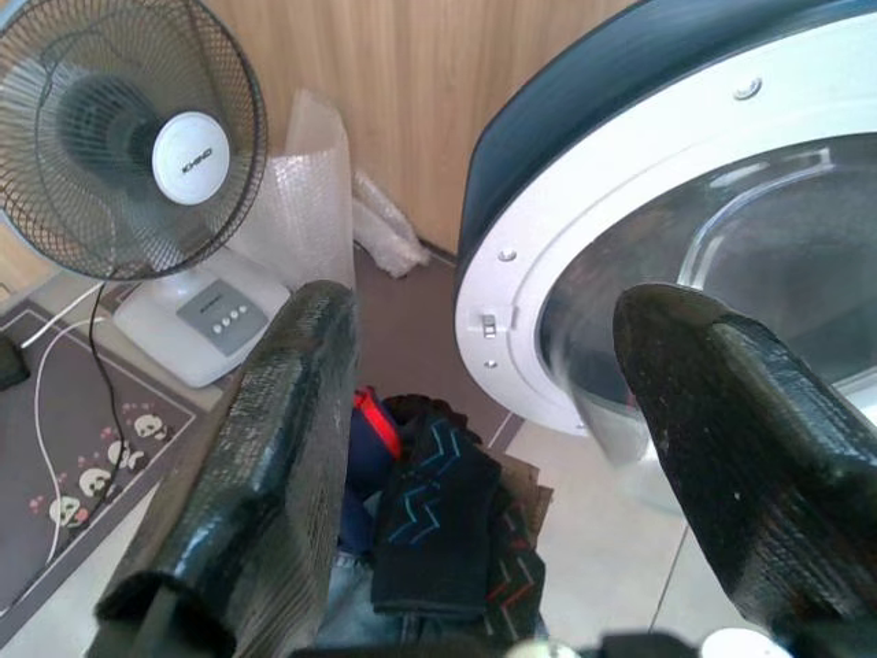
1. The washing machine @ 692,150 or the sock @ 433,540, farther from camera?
the sock
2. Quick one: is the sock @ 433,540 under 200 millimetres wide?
yes
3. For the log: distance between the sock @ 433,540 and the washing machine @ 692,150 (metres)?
approximately 0.315 metres
